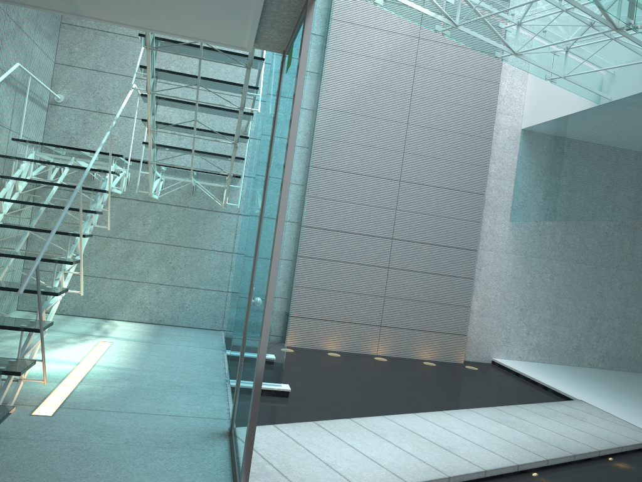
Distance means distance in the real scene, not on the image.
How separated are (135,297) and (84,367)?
1.83 m

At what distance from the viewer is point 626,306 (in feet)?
21.9

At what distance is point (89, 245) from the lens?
5479 mm

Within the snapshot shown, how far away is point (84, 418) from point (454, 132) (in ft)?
15.1

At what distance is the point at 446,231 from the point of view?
6027mm

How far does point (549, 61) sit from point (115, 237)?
170 inches

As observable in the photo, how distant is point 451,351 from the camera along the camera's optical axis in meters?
6.03

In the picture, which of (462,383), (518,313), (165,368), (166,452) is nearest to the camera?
(166,452)

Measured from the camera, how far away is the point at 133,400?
3.24 m

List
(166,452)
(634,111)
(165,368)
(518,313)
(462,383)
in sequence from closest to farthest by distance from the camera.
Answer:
(166,452)
(165,368)
(634,111)
(462,383)
(518,313)

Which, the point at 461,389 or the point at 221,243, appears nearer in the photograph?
the point at 461,389

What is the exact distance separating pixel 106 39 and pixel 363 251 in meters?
3.36

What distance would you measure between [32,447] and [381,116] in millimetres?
4472

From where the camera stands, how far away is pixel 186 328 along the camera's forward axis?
18.4 feet

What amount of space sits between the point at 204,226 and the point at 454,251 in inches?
106

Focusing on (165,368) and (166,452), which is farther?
(165,368)

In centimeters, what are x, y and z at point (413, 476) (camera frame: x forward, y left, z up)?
(269, -45, -123)

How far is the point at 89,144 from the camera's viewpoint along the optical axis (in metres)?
5.48

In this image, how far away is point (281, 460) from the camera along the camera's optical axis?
2.65 meters

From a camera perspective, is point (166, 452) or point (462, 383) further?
point (462, 383)

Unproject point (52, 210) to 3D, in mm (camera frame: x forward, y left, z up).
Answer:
(5414, 2612, 109)

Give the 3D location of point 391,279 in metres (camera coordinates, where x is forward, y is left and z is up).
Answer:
(5.91, -0.75, -0.61)

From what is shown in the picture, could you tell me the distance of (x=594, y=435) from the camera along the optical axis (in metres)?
3.79
